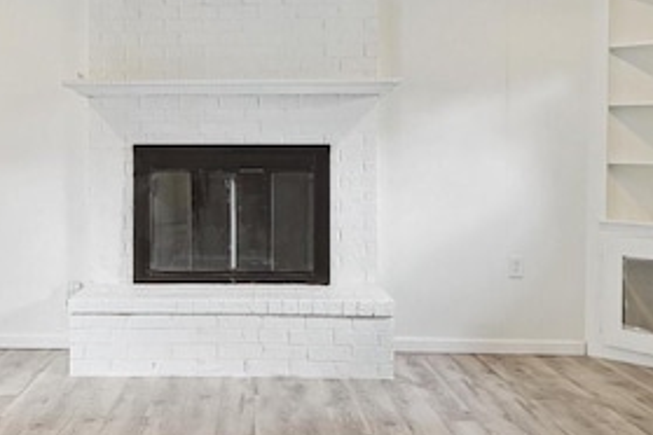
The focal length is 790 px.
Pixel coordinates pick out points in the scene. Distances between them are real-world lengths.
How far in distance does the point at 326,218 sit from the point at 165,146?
1.02 metres

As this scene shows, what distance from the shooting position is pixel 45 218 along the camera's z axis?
4472 mm

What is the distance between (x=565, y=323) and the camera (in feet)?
15.7

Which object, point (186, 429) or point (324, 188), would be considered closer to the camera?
point (186, 429)

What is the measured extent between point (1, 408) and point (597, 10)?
12.4 ft

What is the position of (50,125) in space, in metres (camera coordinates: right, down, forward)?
(-1.62, -0.54, 4.42)

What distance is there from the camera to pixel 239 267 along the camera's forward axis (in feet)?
15.0

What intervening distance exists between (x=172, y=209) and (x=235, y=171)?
0.43 metres

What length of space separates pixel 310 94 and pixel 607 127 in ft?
5.53

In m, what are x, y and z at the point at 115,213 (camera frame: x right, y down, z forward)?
(-1.22, -0.02, 4.45)

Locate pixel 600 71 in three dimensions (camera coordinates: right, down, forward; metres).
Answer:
(1.52, -0.84, 4.61)

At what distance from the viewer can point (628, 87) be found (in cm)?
465

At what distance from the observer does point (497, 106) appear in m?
4.65

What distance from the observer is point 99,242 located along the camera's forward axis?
4450 mm

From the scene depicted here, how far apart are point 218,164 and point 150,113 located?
0.49m

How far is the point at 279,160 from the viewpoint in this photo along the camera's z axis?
14.9 ft

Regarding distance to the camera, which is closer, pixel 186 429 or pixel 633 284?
pixel 186 429

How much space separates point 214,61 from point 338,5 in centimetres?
78

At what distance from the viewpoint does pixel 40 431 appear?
3.25 meters

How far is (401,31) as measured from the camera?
4.58 metres

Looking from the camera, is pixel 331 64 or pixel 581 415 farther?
pixel 331 64
